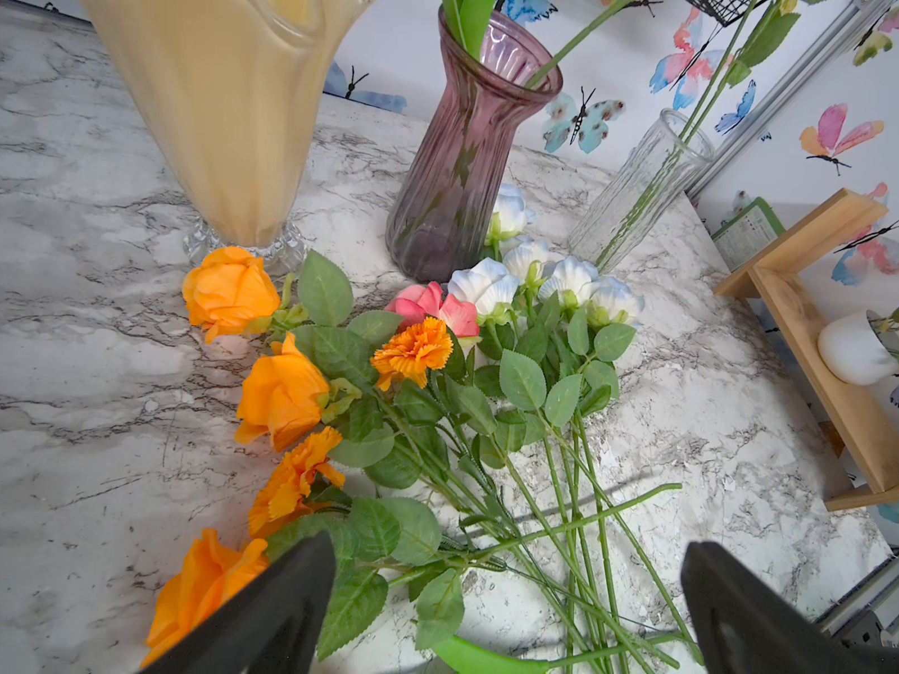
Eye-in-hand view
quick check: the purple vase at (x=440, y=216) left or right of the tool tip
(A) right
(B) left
(B)
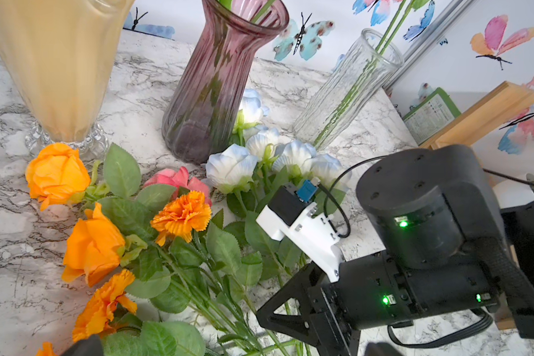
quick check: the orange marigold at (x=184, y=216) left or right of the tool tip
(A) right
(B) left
(B)
